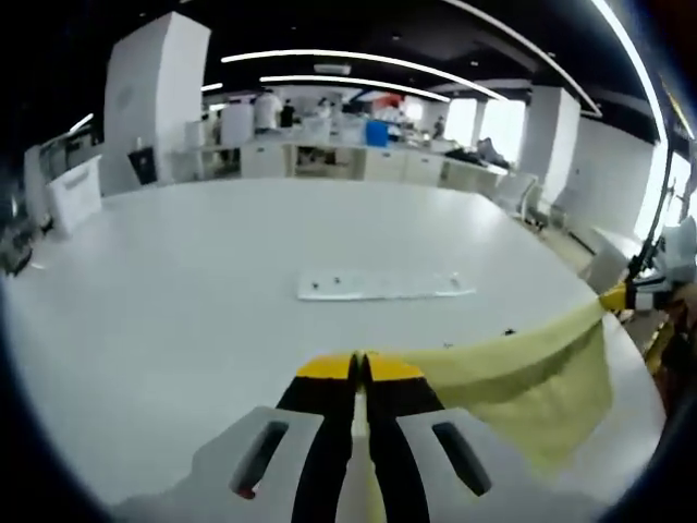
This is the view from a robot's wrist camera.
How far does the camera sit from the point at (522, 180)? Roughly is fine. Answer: Approx. 6 feet
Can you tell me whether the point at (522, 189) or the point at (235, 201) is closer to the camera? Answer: The point at (235, 201)
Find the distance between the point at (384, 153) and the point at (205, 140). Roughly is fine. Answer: Approx. 6 feet
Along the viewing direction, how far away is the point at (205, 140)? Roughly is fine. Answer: Approx. 6 feet
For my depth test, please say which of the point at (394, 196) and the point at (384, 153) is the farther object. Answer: The point at (384, 153)
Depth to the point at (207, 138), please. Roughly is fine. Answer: Approx. 6 feet
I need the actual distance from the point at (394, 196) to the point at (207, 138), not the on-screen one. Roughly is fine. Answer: Approx. 7 feet
